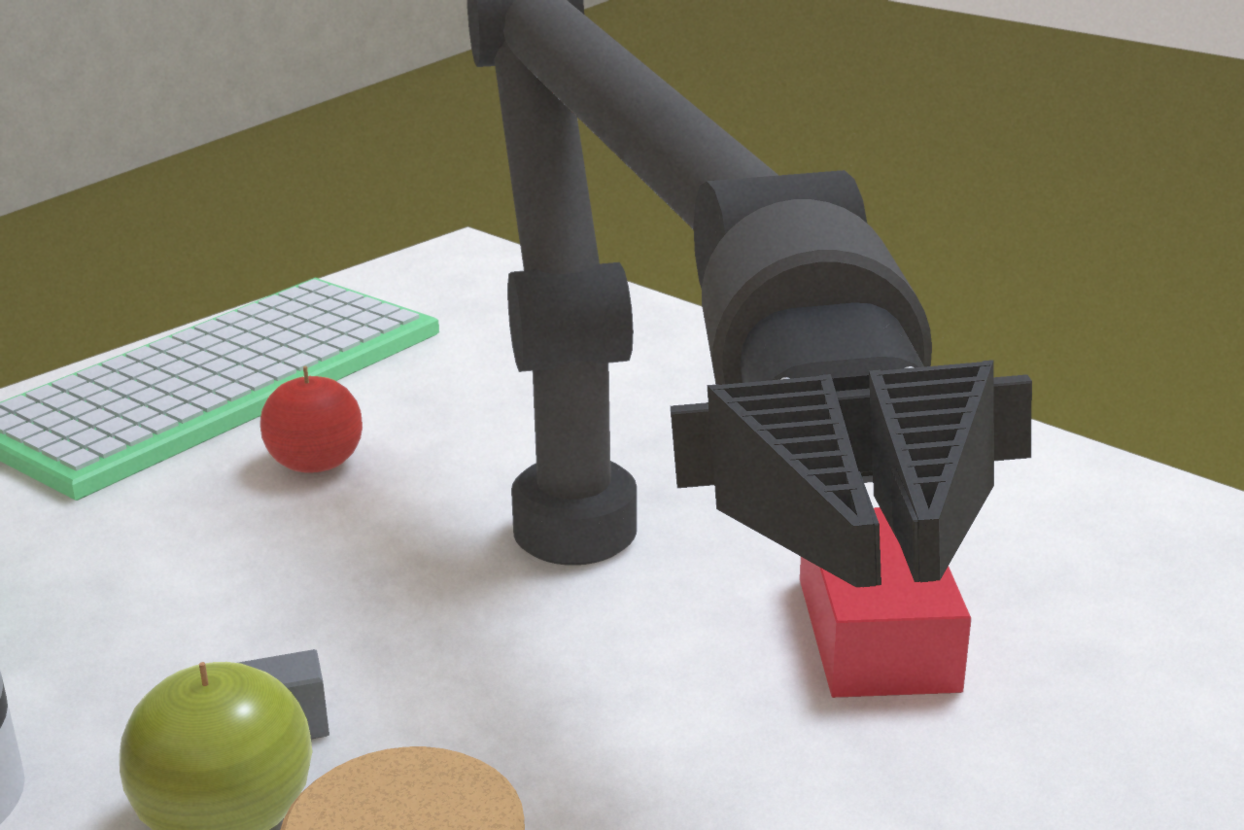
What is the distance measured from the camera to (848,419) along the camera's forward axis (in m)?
0.42

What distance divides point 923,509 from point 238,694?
35.9cm

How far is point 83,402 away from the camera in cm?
98.0

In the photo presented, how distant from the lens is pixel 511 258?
1.25m

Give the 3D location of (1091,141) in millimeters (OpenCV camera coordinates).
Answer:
(1232, -717, 4062)

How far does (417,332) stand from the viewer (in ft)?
3.58

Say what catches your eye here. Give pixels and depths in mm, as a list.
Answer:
- keyboard (195, 384): 1008 mm

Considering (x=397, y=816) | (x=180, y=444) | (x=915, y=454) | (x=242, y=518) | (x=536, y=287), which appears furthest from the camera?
(x=180, y=444)

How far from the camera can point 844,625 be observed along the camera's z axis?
71.1 centimetres

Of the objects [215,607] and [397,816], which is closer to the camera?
[397,816]

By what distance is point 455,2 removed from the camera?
4.90 meters

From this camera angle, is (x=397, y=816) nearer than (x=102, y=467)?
Yes

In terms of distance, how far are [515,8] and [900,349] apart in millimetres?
443

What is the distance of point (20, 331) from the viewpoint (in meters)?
3.03

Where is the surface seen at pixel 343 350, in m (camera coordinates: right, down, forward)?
(-0.189, -0.044, 1.052)

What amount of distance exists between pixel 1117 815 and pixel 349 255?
9.476 feet

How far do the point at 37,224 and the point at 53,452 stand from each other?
2.88m

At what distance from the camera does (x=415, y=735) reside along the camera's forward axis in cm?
70.9
